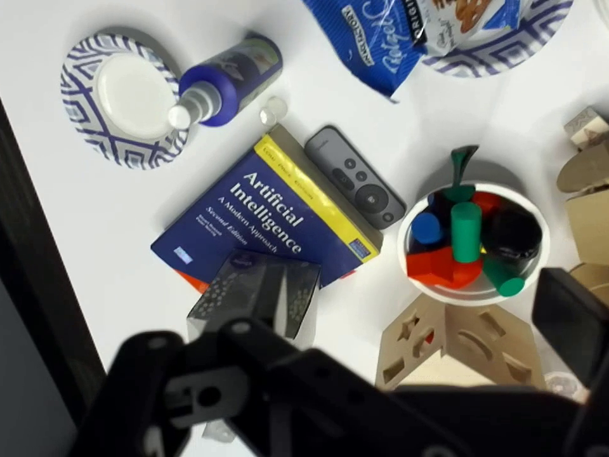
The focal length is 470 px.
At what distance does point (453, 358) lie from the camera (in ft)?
1.542

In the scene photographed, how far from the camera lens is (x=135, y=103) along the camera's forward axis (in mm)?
550

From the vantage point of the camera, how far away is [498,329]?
0.554 meters

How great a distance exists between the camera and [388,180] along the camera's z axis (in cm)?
52.8

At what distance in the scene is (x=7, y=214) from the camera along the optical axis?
1.848 m

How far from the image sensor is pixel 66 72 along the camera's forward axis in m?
0.512

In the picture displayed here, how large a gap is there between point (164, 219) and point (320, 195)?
245 millimetres

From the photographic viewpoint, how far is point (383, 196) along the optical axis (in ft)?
1.747

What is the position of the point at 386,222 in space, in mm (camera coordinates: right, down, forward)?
(98, -7, 550)

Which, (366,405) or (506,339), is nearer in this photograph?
(366,405)

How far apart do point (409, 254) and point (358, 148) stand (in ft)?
0.425

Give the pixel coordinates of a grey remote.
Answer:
(356, 178)

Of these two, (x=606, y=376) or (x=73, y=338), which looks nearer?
(x=606, y=376)

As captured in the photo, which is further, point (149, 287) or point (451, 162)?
point (149, 287)

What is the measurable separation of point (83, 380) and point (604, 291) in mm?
2420

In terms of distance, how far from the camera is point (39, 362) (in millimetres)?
2082

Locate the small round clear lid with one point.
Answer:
(274, 110)

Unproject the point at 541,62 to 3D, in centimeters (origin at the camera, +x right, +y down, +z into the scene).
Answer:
(22.2, -15.5, 42.8)

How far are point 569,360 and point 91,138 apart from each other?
54.9 centimetres
